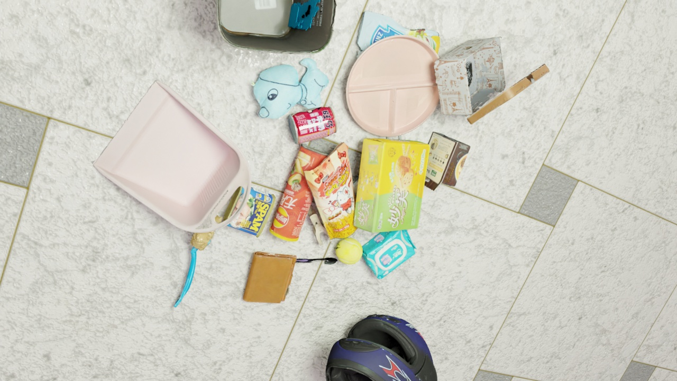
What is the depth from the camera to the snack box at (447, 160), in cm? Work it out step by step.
Edge pixels: (452, 138), (432, 190)
Actual size across the view ≈ 13.2 cm
Size in pixels = √((452 - 432)² + (190 - 138)²) = 56 px
Focal length ≈ 490 px
Distance = focal length · actual size / size in pixels = 490 · 13.2 / 56 = 115.5 cm
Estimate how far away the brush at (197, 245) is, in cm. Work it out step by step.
Edge pixels: (208, 232), (174, 307)
Actual size across the view ≈ 18.1 cm
Size in pixels = √((208 - 174)² + (307 - 232)²) = 82 px
Distance = focal length · actual size / size in pixels = 490 · 18.1 / 82 = 108.2 cm
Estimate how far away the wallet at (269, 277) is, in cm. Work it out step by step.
Edge pixels: (275, 253), (263, 302)
Actual size across the view ≈ 12.0 cm
Size in pixels = √((275 - 263)² + (302 - 253)²) = 50 px
Distance = focal length · actual size / size in pixels = 490 · 12.0 / 50 = 117.6 cm
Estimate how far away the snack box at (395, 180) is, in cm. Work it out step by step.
Edge pixels: (389, 139), (389, 231)
Actual size across the view ≈ 21.3 cm
Size in pixels = 231 - 139 = 92 px
Distance = focal length · actual size / size in pixels = 490 · 21.3 / 92 = 113.4 cm
